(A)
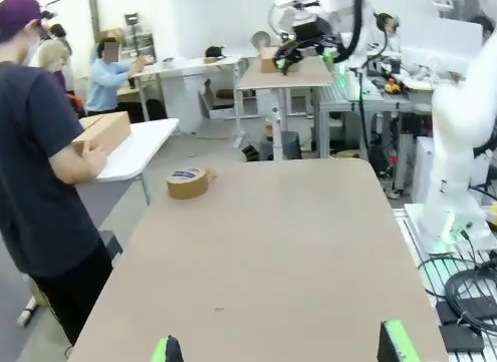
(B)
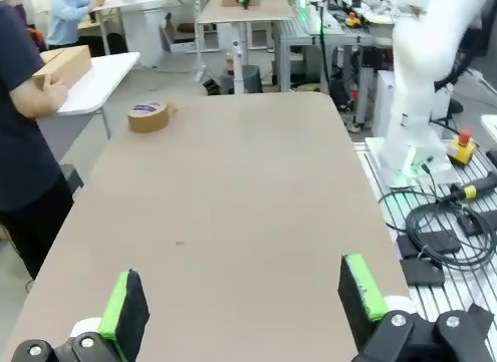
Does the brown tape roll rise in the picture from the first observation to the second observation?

yes

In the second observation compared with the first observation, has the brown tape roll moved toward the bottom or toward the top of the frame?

toward the top

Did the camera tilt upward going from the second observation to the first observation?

yes

